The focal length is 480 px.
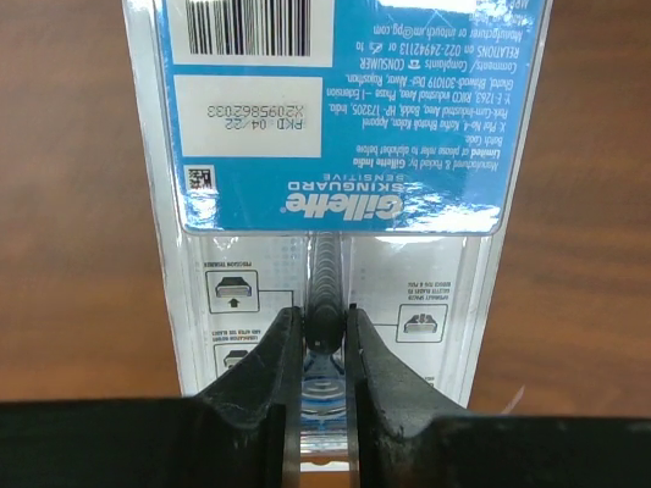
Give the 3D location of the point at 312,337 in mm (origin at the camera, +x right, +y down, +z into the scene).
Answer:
(-4, 27, 139)

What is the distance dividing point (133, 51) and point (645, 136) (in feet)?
0.497

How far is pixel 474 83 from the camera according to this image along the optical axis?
11.8 cm

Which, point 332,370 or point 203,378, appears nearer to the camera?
point 332,370

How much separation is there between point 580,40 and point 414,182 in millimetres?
61

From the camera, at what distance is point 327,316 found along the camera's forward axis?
0.457 ft

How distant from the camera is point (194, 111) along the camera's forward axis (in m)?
0.120

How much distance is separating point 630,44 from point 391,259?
0.091 metres

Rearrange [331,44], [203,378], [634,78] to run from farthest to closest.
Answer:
[203,378] → [634,78] → [331,44]

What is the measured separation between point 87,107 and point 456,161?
0.345 ft

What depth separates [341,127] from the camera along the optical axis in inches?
4.83

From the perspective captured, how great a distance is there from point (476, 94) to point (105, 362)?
16.4cm

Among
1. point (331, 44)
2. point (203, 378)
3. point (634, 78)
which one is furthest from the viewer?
point (203, 378)

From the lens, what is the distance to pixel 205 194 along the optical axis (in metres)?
0.130

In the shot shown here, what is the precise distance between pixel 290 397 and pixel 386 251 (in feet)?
0.261

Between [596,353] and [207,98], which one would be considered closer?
[207,98]

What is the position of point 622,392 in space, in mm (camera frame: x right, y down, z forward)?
(129, 65, 204)

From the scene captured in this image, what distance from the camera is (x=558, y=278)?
17.3 centimetres

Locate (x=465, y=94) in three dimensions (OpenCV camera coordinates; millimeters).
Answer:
(35, -37, 120)

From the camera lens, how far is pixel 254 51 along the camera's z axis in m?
0.114

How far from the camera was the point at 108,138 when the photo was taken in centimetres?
14.4

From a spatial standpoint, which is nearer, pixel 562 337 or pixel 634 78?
pixel 634 78

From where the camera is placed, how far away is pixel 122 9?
4.97 inches
